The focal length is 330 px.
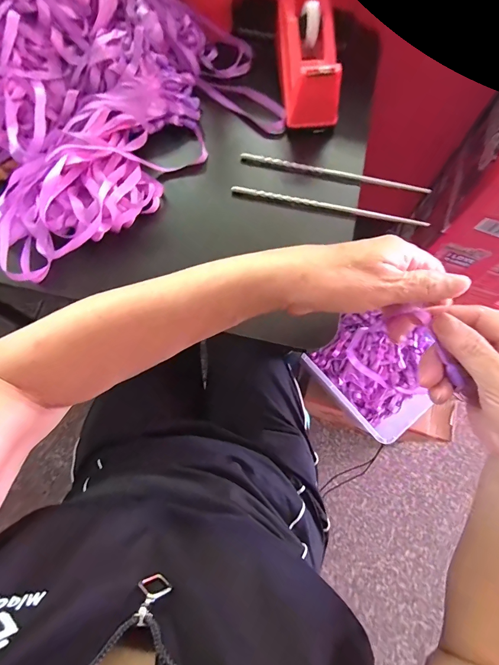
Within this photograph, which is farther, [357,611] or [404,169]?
[357,611]

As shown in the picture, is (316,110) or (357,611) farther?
(357,611)

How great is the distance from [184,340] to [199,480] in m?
0.20

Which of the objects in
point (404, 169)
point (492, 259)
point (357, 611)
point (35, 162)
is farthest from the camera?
point (357, 611)

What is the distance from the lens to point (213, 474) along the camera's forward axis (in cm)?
39.6

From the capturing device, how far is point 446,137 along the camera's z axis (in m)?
0.64

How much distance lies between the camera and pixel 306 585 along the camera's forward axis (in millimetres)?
252

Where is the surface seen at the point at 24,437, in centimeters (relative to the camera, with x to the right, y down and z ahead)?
(-16.9, 7.9, 24.8)

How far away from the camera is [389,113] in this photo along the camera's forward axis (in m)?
0.64

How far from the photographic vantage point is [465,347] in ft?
0.70

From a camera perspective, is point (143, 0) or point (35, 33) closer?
point (35, 33)

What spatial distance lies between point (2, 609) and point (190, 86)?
51.6 cm

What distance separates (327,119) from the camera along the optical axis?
402 mm

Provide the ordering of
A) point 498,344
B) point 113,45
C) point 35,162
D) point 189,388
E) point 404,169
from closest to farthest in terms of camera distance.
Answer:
1. point 498,344
2. point 35,162
3. point 113,45
4. point 189,388
5. point 404,169

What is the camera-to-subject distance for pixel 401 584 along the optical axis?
914 millimetres

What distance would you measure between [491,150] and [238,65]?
0.41m

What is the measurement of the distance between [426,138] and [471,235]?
0.23 m

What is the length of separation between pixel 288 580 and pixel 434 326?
8.49 inches

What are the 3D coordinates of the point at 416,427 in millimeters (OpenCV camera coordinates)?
(404, 230, 799)

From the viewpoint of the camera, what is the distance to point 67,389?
25.3cm

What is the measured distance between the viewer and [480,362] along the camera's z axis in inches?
8.19

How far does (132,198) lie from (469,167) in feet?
1.86

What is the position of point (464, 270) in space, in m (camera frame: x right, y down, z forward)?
(0.429, -0.123, 0.657)
